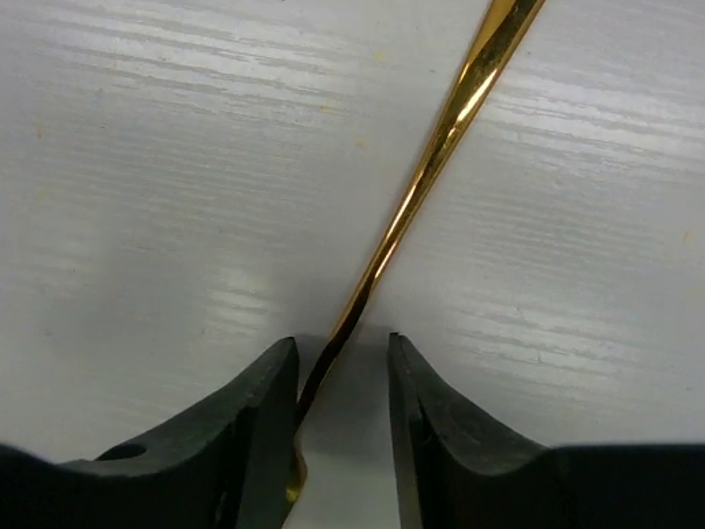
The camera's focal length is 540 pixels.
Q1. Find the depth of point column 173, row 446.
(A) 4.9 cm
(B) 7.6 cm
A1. (B)

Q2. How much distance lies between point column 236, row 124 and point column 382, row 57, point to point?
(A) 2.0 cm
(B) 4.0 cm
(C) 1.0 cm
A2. (B)

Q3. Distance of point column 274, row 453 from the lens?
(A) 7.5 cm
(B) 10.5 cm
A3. (B)

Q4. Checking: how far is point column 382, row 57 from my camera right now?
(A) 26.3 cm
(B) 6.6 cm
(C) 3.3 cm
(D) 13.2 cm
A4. (D)

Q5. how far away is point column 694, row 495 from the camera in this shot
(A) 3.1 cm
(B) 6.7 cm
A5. (A)

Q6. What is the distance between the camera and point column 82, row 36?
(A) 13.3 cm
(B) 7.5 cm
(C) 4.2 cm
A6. (A)

